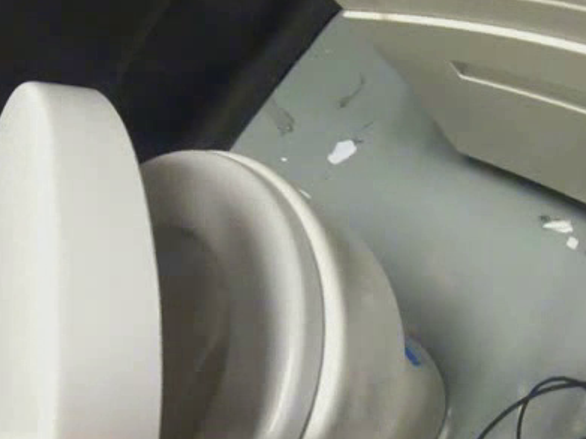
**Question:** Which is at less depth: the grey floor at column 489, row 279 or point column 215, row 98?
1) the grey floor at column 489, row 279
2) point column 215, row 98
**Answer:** 1) the grey floor at column 489, row 279

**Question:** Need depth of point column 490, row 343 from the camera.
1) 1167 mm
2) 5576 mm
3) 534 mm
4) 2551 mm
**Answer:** 3) 534 mm

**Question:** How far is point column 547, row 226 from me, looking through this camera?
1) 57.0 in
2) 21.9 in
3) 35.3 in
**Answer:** 2) 21.9 in

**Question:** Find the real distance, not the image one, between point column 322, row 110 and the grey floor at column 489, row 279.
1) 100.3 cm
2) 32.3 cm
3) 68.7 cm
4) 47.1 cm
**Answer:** 4) 47.1 cm

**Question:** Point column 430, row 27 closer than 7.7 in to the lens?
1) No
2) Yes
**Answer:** 1) No

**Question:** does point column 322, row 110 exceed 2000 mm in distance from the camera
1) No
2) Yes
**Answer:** 1) No

